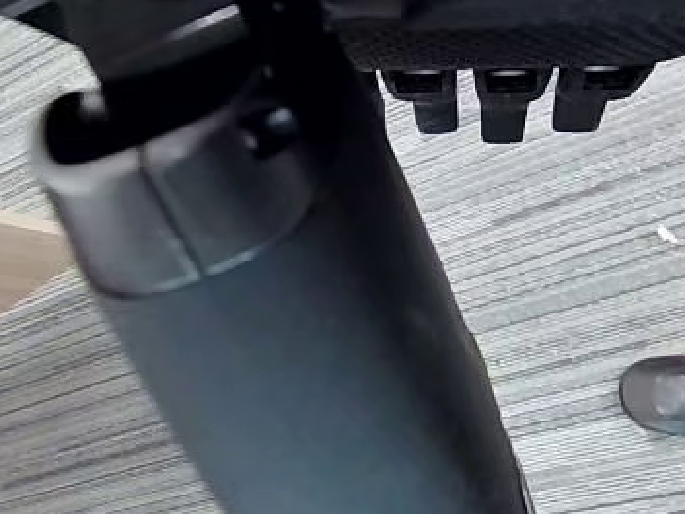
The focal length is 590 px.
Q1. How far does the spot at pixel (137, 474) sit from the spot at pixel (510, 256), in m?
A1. About 0.539 metres

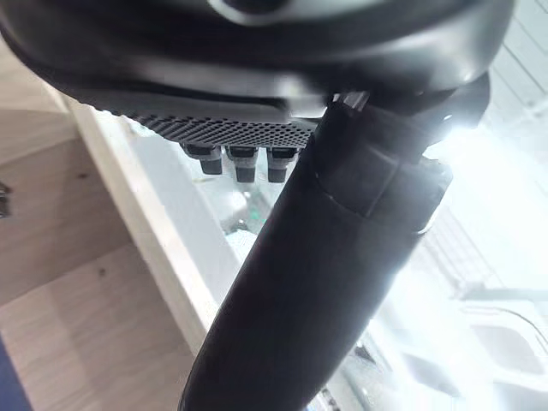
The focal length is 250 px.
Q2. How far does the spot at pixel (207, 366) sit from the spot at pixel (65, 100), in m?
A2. About 0.272 metres

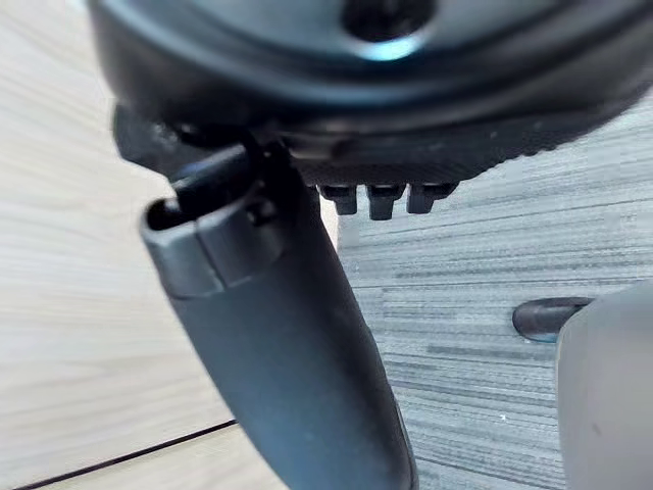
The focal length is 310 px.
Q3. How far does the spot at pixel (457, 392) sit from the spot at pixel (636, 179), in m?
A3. About 0.466 metres

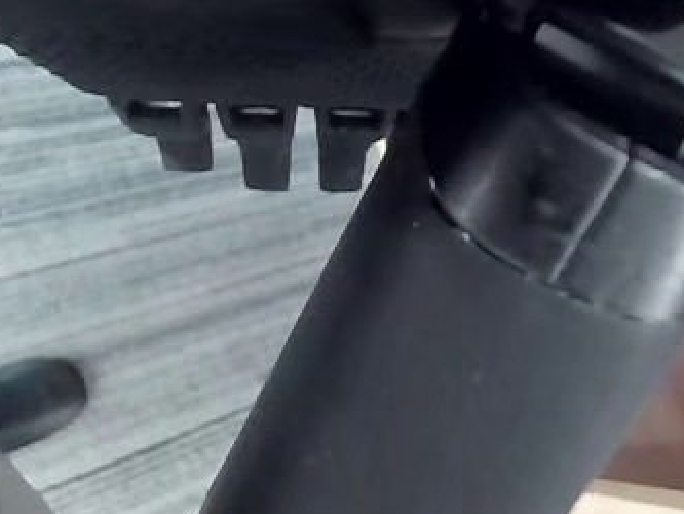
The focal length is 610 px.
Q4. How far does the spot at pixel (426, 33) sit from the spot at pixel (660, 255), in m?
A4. About 0.030 metres

